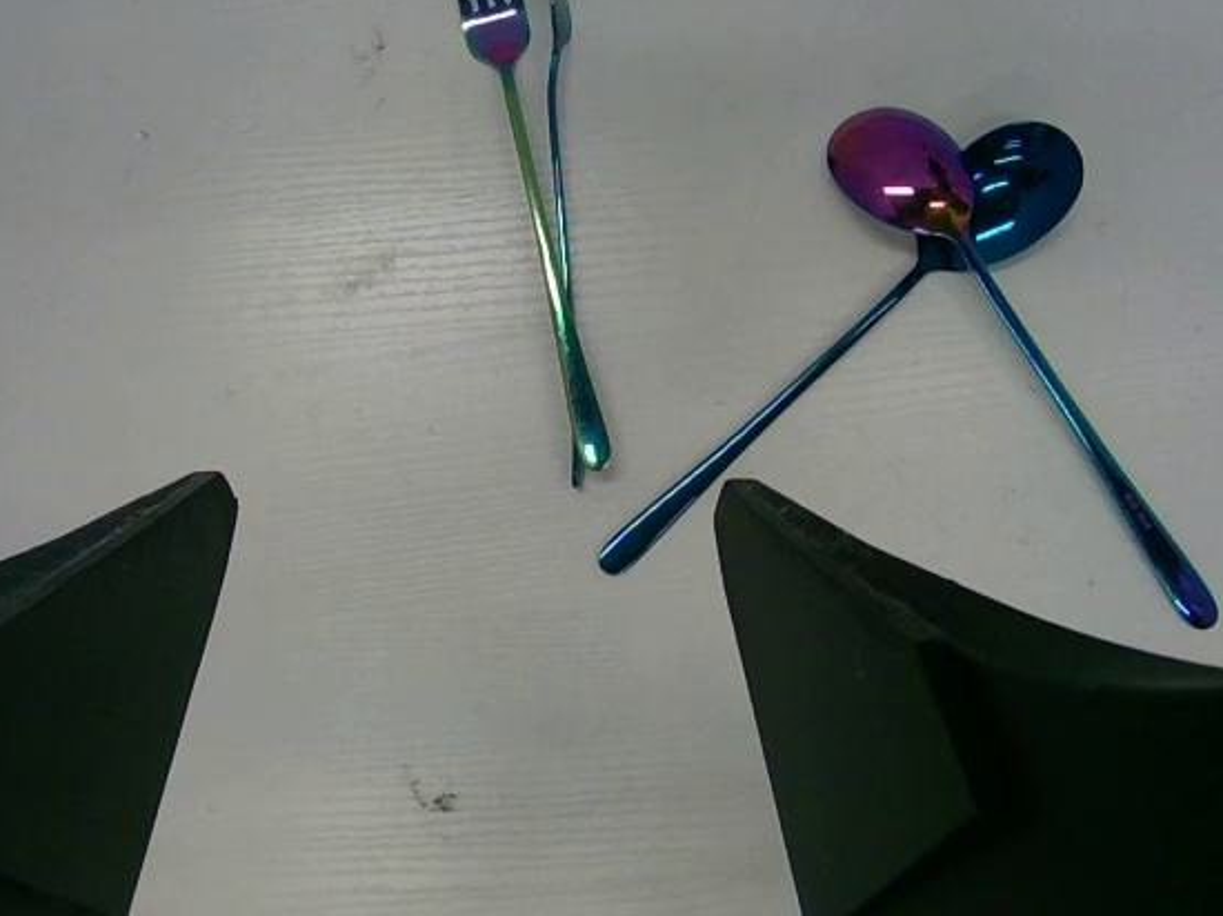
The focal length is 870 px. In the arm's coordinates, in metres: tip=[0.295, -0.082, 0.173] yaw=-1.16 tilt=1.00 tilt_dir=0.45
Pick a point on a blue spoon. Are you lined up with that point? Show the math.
Blue spoon: pixel (1026, 183)
Spot straight below the gripper: (516, 497)
Gap right in the picture ≈ 0.166 m
Gap up in the picture ≈ 0.101 m
Picture right, in the arm's axes = (cos(yaw), sin(yaw)) = (cos(-1.16), sin(-1.16)) = (0.399, -0.917)
Picture up, in the arm's axes = (-sin(yaw), cos(yaw)) = (0.917, 0.399)
Move = gap right * picture right + gap up * picture up = 0.166 * (0.399, -0.917) + 0.101 * (0.917, 0.399) = (0.159, -0.112) m
Goal = tip + move = (0.295, -0.082) + (0.159, -0.112) = (0.454, -0.194) m
Length of the move = sqrt(0.159^2 + (-0.112)^2) = 0.194 m
Lined up (within 0.02 m)? 0.194 >= 0.02, so no
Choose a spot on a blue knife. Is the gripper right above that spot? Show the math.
Blue knife: pixel (559, 10)
Spot straight below the gripper: (516, 497)
Gap right in the picture ≈ 0.016 m
Gap up in the picture ≈ 0.177 m
Picture right, in the arm's axes = (cos(yaw), sin(yaw)) = (cos(-1.16), sin(-1.16)) = (0.399, -0.917)
Picture up, in the arm's axes = (-sin(yaw), cos(yaw)) = (0.917, 0.399)
Move = gap right * picture right + gap up * picture up = 0.016 * (0.399, -0.917) + 0.177 * (0.917, 0.399) = (0.169, 0.056) m
Goal = tip + move = (0.295, -0.082) + (0.169, 0.056) = (0.464, -0.026) m
Length of the move = sqrt(0.169^2 + 0.056^2) = 0.178 m
Lined up (within 0.02 m)? 0.178 >= 0.02, so no
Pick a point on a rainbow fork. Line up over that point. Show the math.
Rainbow fork: pixel (519, 138)
Spot straight below the gripper: (516, 497)
Gap right in the picture ≈ 0.001 m
Gap up in the picture ≈ 0.129 m
Picture right, in the arm's axes = (cos(yaw), sin(yaw)) = (cos(-1.16), sin(-1.16)) = (0.399, -0.917)
Picture up, in the arm's axes = (-sin(yaw), cos(yaw)) = (0.917, 0.399)
Move = gap right * picture right + gap up * picture up = 0.001 * (0.399, -0.917) + 0.129 * (0.917, 0.399) = (0.119, 0.051) m
Goal = tip + move = (0.295, -0.082) + (0.119, 0.051) = (0.414, -0.031) m
Length of the move = sqrt(0.119^2 + 0.051^2) = 0.129 m
Already lined up (within 0.02 m)? 0.129 >= 0.02, so no
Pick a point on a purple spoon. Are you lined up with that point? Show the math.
Purple spoon: pixel (890, 172)
Spot straight below the gripper: (516, 497)
Gap right in the picture ≈ 0.127 m
Gap up in the picture ≈ 0.108 m
Picture right, in the arm's axes = (cos(yaw), sin(yaw)) = (cos(-1.16), sin(-1.16)) = (0.399, -0.917)
Picture up, in the arm's axes = (-sin(yaw), cos(yaw)) = (0.917, 0.399)
Move = gap right * picture right + gap up * picture up = 0.127 * (0.399, -0.917) + 0.108 * (0.917, 0.399) = (0.150, -0.073) m
Goal = tip + move = (0.295, -0.082) + (0.150, -0.073) = (0.445, -0.155) m
Length of the move = sqrt(0.150^2 + (-0.073)^2) = 0.167 m
Lined up (within 0.02 m)? 0.167 >= 0.02, so no
